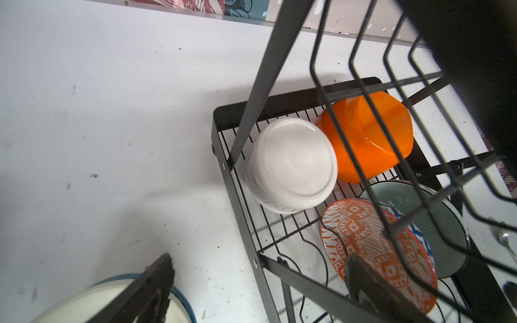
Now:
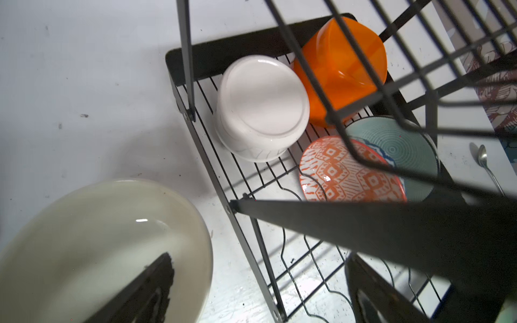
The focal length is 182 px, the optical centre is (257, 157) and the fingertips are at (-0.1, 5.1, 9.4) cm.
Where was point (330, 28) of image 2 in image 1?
[359, 102]
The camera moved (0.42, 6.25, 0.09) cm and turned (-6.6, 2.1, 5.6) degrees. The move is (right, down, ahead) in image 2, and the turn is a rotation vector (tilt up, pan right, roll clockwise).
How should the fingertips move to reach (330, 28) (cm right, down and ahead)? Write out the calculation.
Same point in image 1: (359, 102)
Lens distortion: small, but non-square pixels can throw off triangulation
Estimated depth ≈ 20.1 cm
Right of the camera ≈ 8.1 cm
Down from the camera ≈ -13.3 cm
From the fingertips = (right, down, depth) - fingertips = (8.1, -13.3, 20.1) - (-0.1, 5.1, 9.4) = (8.2, -18.4, 10.7) cm
Between the fingers? no
